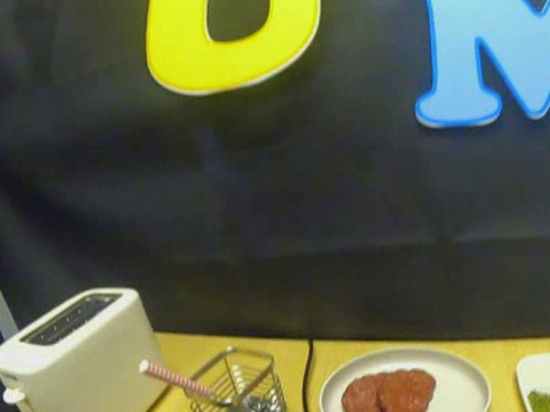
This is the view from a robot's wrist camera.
The distance from the camera to the point at <321, 64> exceeds that to the point at <518, 125> by 82 mm.
The point at <348, 6> has a depth from the camera of 559 mm.
From the camera's viewpoint, the farther of the point at <511, 183> and the point at <135, 240> is the point at <135, 240>.
Subtracting the depth of the point at <458, 82> from that of the point at <28, 236> gives 213 mm.
The segment joining the point at <348, 6> and the point at <458, 82> has a length of 202 mm.
